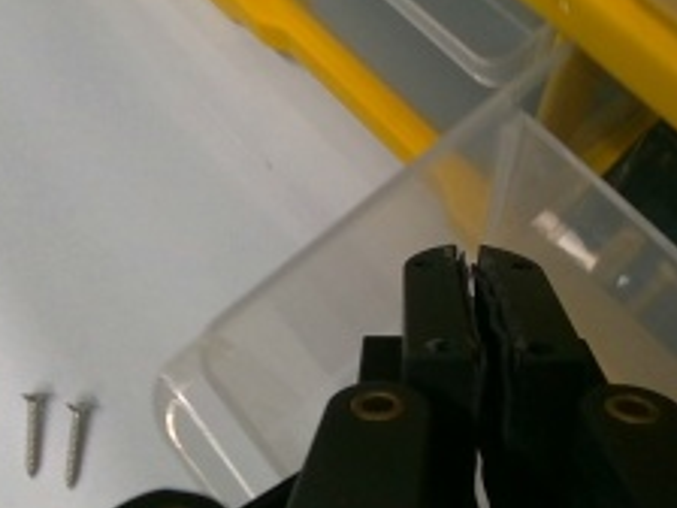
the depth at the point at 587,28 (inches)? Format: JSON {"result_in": 4.1}
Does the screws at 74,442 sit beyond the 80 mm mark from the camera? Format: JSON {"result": true}
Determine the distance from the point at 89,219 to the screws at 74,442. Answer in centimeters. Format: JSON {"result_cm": 7.4}
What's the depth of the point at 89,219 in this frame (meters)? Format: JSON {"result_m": 0.231}
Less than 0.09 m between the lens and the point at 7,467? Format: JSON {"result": false}
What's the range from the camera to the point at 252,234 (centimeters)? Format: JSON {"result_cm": 22.3}
